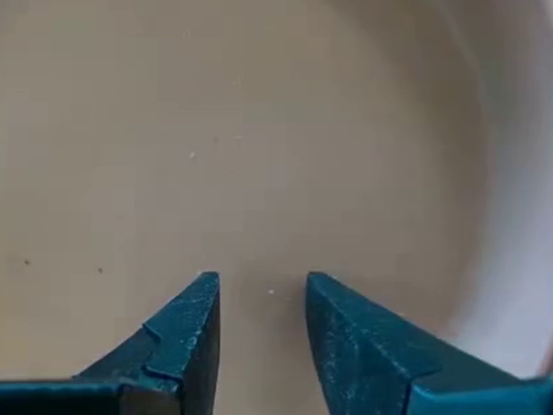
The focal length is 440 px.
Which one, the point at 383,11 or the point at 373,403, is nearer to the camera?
the point at 373,403

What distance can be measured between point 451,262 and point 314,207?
36 mm

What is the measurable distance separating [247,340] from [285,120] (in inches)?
2.43

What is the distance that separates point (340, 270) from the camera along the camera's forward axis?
11.8cm

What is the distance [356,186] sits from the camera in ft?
0.382

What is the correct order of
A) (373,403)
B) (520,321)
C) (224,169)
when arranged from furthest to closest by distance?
1. (224,169)
2. (520,321)
3. (373,403)

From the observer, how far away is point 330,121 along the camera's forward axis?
11.7cm

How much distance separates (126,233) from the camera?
0.418 ft

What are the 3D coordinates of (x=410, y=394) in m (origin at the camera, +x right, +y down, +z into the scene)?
(0.018, 0.026, 0.062)

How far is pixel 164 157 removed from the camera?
125 millimetres

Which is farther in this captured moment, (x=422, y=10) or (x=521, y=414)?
(x=422, y=10)

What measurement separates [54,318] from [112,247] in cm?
2.9

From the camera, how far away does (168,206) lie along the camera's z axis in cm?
12.5

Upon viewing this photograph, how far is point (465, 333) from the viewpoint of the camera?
0.110 meters

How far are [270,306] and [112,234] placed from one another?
0.053m

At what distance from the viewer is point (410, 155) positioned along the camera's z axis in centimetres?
11.4

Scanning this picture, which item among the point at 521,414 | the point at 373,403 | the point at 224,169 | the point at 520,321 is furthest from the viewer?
the point at 224,169

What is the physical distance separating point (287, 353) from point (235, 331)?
0.052 feet

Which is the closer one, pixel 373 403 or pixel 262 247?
pixel 373 403

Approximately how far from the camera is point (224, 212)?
0.122m

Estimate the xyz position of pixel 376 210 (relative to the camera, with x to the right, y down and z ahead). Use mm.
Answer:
(25, 1, 115)

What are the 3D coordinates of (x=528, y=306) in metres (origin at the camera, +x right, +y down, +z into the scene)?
(0.055, 0.022, 0.101)

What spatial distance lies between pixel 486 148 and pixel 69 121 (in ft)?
0.376
